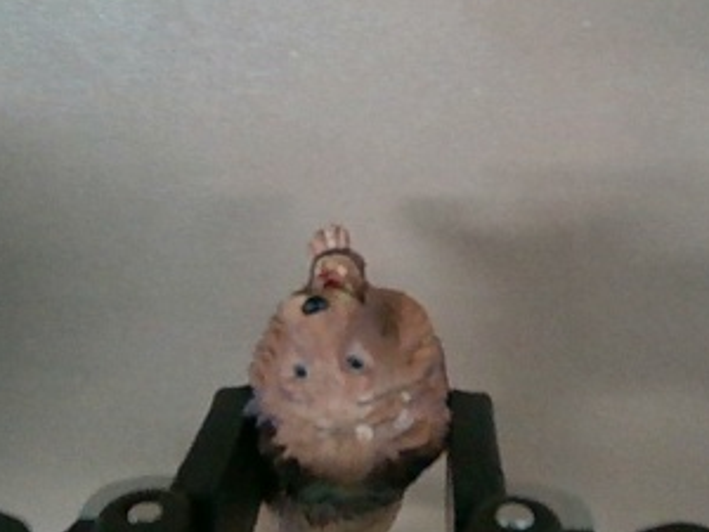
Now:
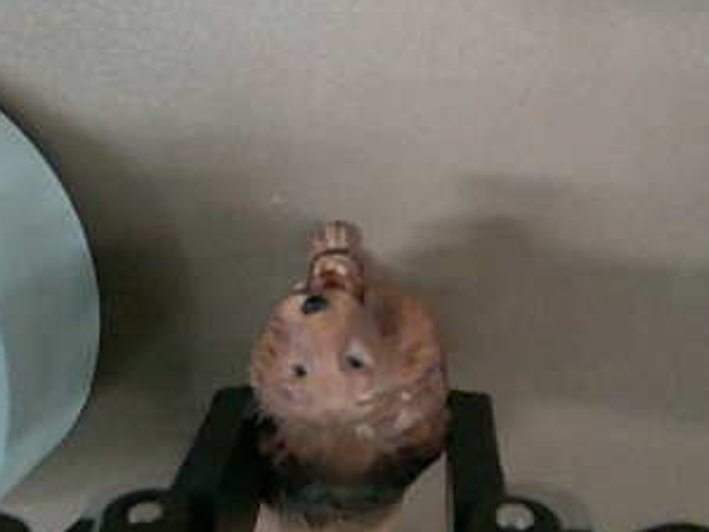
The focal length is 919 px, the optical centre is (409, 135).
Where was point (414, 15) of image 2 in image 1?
[40, 9]
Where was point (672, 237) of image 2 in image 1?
[236, 181]
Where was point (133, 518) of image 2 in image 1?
on the gripper
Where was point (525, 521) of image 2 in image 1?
on the gripper
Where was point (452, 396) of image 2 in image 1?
on the gripper
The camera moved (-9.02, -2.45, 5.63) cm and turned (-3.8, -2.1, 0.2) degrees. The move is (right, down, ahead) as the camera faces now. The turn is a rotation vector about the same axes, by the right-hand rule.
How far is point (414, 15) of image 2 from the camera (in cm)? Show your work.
In image 1: (40, 9)
Lens distortion: small
With the camera's turn undone = (40, 9) rotated by (3.8, 2.1, -0.2) degrees = (74, -50)
Disparity in x = 74 - 414 = -340 px
Pixels from centre = 74 - 409 = -335 px
Depth = (focal length × move right - pixels from centre × move ahead) / disparity = (919 × (-9.02) - (-335) × 5.63) / (-340) = (-8289.38 - (-1886.05)) / (-340) = -6403.33 / (-340) = 18.8 cm
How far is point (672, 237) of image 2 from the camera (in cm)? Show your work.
In image 1: (236, 181)
Lens distortion: small
With the camera's turn undone = (236, 181) rotated by (3.8, 2.1, -0.2) degrees = (271, 120)
Disparity in x = 271 - 672 = -401 px
Pixels from centre = 271 - 409 = -138 px
Depth = (focal length × move right - pixels from centre × move ahead) / disparity = (919 × (-9.02) - (-138) × 5.63) / (-401) = (-8289.38 - (-776.94)) / (-401) = -7512.44 / (-401) = 18.7 cm
